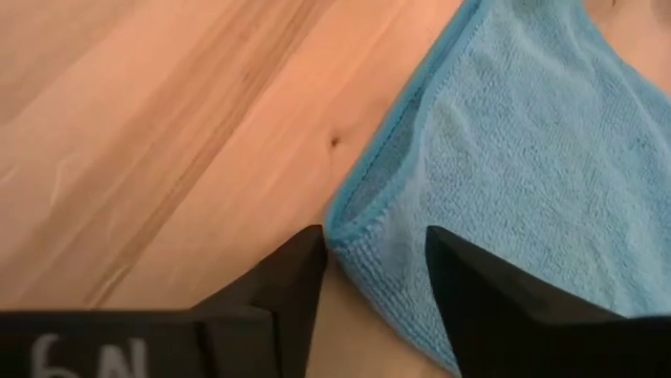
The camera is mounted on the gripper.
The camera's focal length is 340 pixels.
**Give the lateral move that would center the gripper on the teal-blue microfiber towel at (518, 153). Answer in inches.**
right: 2.6

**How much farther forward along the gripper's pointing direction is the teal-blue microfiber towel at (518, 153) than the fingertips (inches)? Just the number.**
1.7

